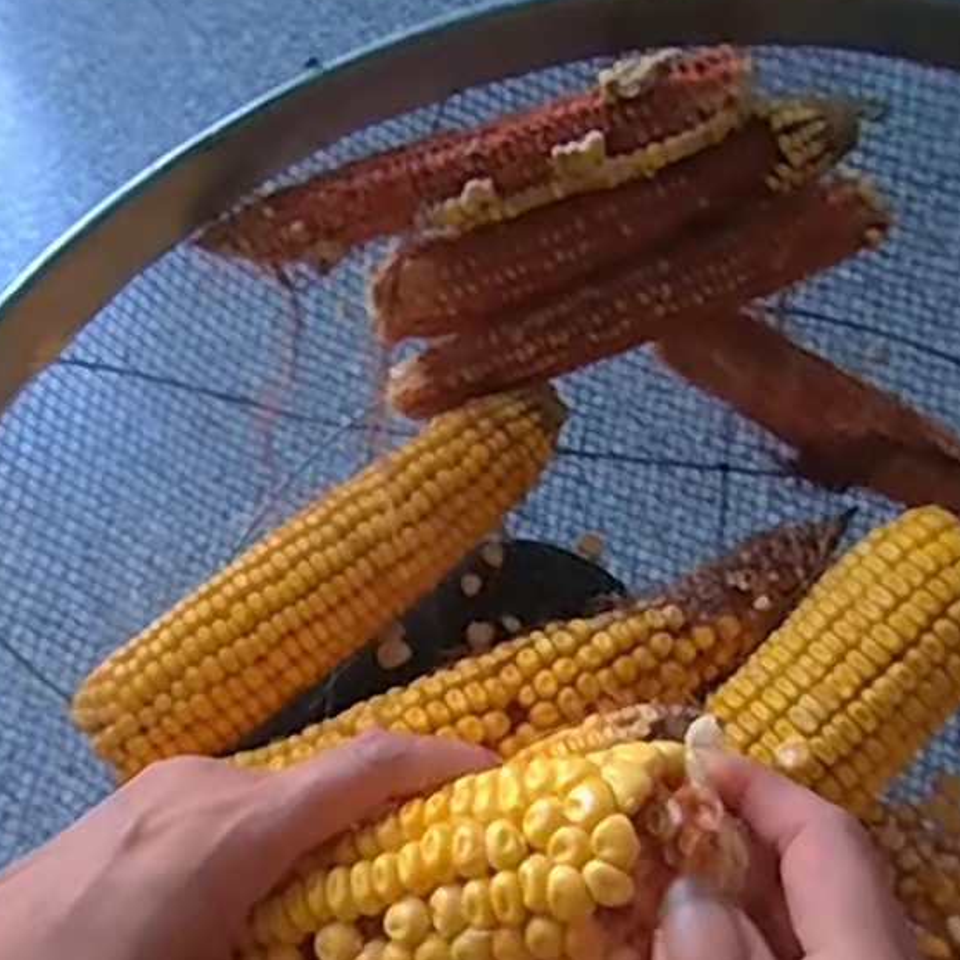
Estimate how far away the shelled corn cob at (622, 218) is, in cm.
36.4
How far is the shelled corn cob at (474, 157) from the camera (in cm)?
35.4
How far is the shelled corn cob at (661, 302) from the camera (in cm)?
37.2
